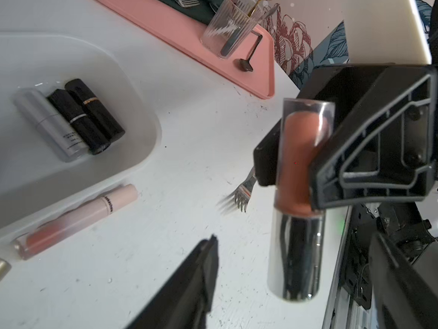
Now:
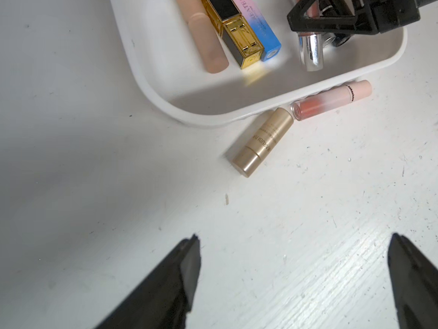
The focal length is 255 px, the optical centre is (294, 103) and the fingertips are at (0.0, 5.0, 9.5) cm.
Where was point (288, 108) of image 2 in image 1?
[6, 250]
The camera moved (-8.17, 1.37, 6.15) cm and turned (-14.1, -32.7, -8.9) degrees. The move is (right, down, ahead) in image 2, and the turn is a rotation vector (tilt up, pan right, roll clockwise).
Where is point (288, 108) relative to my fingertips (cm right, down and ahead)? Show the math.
Same point in image 1: (6, 250)
Lens distortion: small
Corrected for the turn = (6, 250) rotated by (14.1, 32.7, 8.9) degrees = (223, 124)
Shift in x = 223 - 288 = -65 px
Pixels from centre = 223 - 294 = -71 px
Depth = (focal length * move right - pixels from centre * move ahead) / shift = (255 * (-8.17) - (-71) * 6.15) / (-65) = (-2083.35 - (-436.65)) / (-65) = -1646.7 / (-65) = 25.3 cm
Right of the camera = (x - centre x) * depth / focal length = (288 - 294) * 25.3 / 255 = -0.6 cm
Down from the camera = (y - centre y) * depth / focal length = (108 - 103) * 25.3 / 255 = 0.5 cm
From the fingertips = (right, down, depth) - fingertips = (-0.6, 0.5, 25.3) - (0.0, 5.0, 9.5) = (-0.6, -4.5, 15.8) cm
Between the fingers? no
